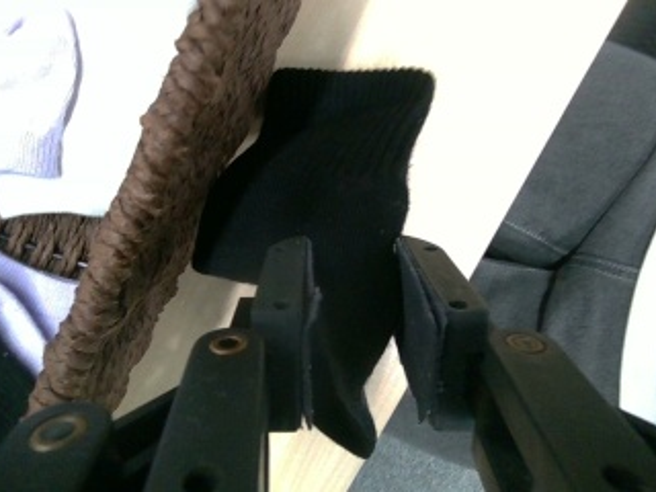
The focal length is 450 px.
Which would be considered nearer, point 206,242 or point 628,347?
point 206,242

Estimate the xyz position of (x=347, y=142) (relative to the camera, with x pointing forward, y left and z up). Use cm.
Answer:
(17.7, -0.8, 4.1)

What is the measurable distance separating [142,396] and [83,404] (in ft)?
0.569

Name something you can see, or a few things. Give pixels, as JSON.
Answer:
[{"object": "black sock", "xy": [326, 206]}]

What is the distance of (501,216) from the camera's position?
0.752ft

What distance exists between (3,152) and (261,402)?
0.164 meters

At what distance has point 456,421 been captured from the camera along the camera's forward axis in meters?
0.081

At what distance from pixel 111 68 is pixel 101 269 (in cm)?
11.5

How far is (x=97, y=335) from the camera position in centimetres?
8.7

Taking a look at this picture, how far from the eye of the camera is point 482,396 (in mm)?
75

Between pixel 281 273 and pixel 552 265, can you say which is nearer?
pixel 281 273

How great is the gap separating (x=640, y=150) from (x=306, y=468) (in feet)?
1.028

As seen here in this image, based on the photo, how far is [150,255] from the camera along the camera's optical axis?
101 millimetres

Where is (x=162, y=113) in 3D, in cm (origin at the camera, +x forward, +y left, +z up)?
(7.8, 3.0, 2.4)

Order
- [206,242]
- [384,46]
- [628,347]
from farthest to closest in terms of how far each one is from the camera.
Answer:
1. [628,347]
2. [384,46]
3. [206,242]

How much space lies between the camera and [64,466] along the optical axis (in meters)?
0.048

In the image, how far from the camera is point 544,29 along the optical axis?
21.2cm

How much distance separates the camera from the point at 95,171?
16.7cm
